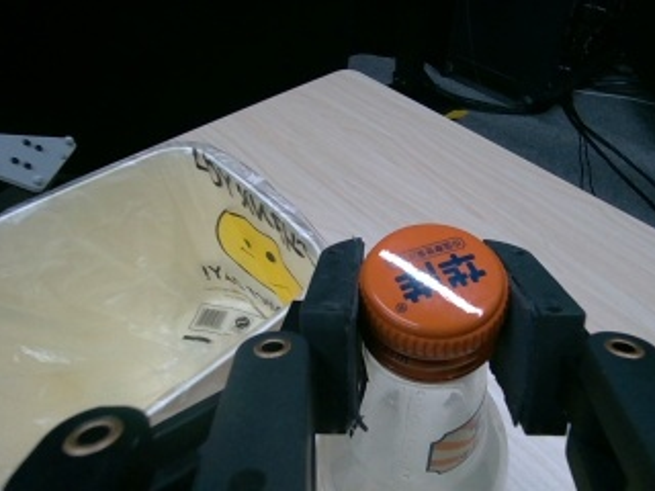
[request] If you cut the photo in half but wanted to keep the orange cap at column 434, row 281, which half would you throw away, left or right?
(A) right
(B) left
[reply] (B)
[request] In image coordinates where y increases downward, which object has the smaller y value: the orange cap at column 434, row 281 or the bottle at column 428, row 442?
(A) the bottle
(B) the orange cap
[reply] (B)
